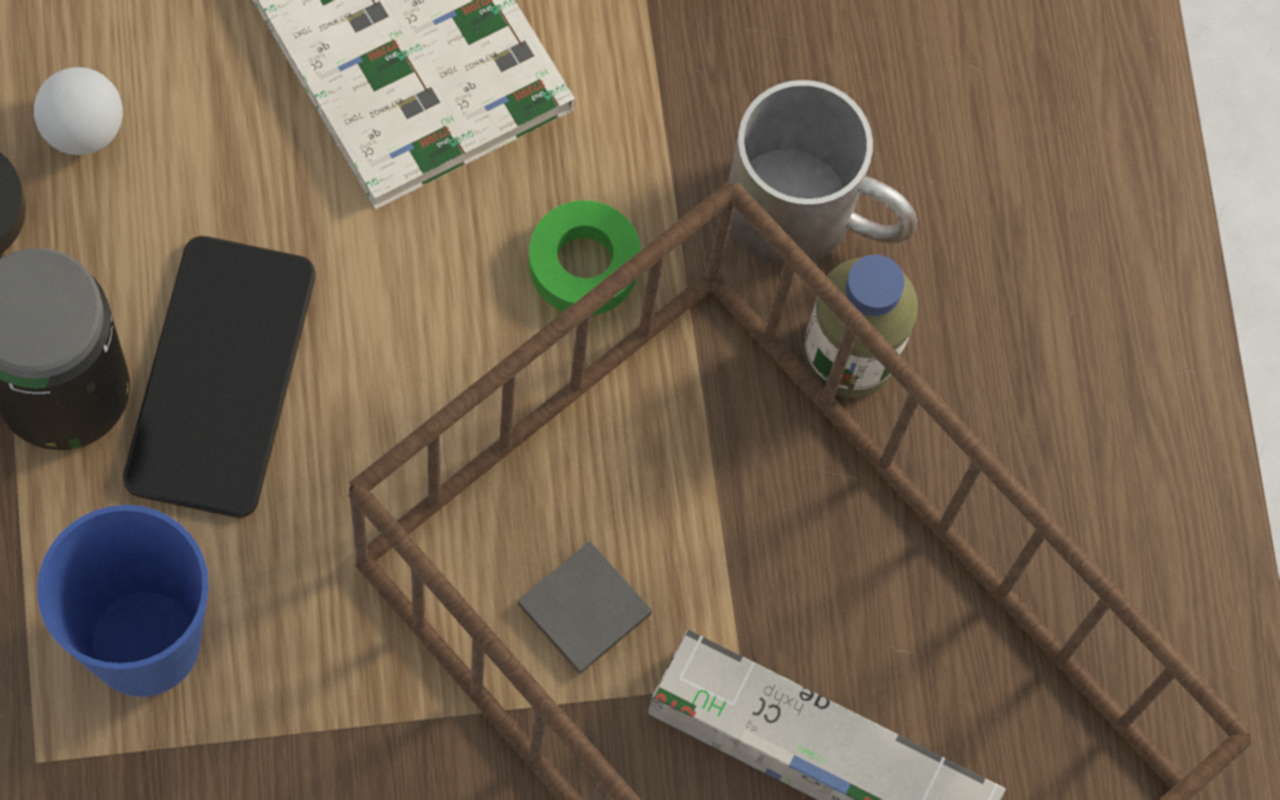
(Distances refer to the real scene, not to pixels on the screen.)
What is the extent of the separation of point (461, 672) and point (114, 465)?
0.23 m

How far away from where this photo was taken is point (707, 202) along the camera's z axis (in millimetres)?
1603

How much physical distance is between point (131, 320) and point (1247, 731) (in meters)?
0.65

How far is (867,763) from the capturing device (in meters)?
1.61

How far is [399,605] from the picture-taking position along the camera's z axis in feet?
5.44

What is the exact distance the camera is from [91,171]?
174.0 centimetres

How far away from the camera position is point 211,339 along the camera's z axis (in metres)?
1.70

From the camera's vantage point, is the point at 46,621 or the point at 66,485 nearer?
the point at 46,621

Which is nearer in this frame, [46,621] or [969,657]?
[46,621]

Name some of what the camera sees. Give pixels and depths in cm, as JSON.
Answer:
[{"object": "cup", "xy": [126, 597], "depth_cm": 165.7}, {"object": "mug", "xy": [810, 162], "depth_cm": 176.5}]

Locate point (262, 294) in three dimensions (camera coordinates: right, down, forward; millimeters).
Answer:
(-211, -59, 1713)

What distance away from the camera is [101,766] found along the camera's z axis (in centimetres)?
163.1

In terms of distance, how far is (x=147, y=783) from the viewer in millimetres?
1630

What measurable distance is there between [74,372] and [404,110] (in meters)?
0.27

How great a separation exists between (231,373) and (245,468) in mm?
56

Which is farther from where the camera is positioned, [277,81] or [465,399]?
[277,81]

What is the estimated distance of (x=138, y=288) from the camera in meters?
1.72

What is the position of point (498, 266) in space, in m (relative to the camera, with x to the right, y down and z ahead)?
(-0.080, -0.076, 1.736)
